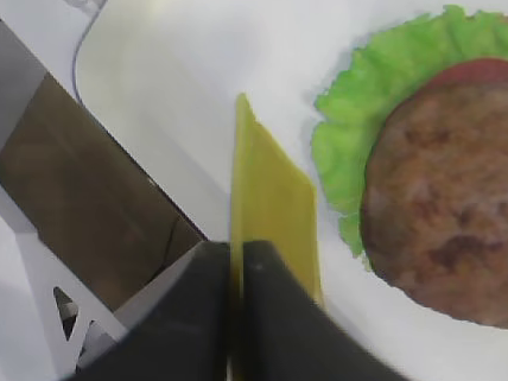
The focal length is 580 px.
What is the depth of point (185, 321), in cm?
8.4
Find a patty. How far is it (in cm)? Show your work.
Location: (488, 204)
Edges: (487, 77), (487, 324)
Size in the image = 324 − 77 = 247 px
Physical size ≈ 8.9 cm
Depth = focal length × physical size ÷ size in the image = 580 × 8.9 ÷ 247 = 20.9 cm
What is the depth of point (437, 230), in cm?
21.7
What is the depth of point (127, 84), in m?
0.326
